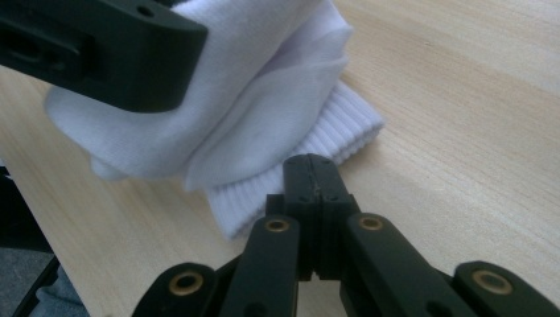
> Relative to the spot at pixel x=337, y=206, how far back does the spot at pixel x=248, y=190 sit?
about 2.4 cm
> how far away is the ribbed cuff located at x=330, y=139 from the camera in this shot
about 9.4 cm
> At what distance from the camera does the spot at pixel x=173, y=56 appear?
about 5.5 cm
